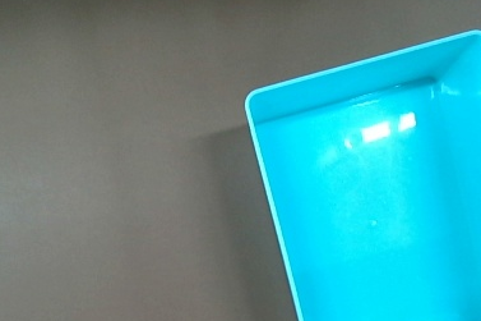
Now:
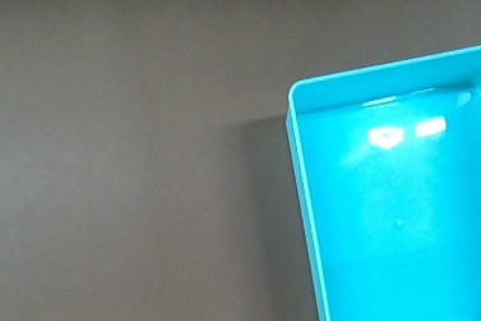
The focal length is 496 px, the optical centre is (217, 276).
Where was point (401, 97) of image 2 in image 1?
[364, 98]
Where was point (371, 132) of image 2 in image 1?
[337, 135]
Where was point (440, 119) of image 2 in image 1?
[407, 116]
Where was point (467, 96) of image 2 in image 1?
[431, 92]
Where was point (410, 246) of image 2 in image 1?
[386, 246]
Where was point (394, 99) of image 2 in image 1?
[357, 100]
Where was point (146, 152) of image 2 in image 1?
[113, 172]
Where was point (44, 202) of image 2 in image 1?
[15, 229]
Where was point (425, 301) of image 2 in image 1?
[406, 300]
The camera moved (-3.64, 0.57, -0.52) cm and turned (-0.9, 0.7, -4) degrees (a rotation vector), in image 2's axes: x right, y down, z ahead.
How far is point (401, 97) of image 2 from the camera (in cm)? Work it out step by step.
In image 1: (364, 98)
Lens distortion: small
With the camera's turn undone = (364, 98) rotated by (0.9, -0.7, 4) degrees = (371, 100)
Disparity in x = 371 - 401 = -30 px
Pixels from centre = 371 - 217 = 154 px
Depth = (focal length * move right - pixels from centre * move ahead) / disparity = (496 * (-3.64) - 154 * (-0.52)) / (-30) = (-1805.44 - (-80.08)) / (-30) = -1725.36 / (-30) = 57.5 cm
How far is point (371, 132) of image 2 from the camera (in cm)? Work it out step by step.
In image 1: (337, 135)
Lens distortion: small
With the camera's turn undone = (337, 135) rotated by (0.9, -0.7, 4) degrees = (341, 136)
Disparity in x = 341 - 371 = -30 px
Pixels from centre = 341 - 217 = 124 px
Depth = (focal length * move right - pixels from centre * move ahead) / disparity = (496 * (-3.64) - 124 * (-0.52)) / (-30) = (-1805.44 - (-64.48)) / (-30) = -1740.96 / (-30) = 58.0 cm
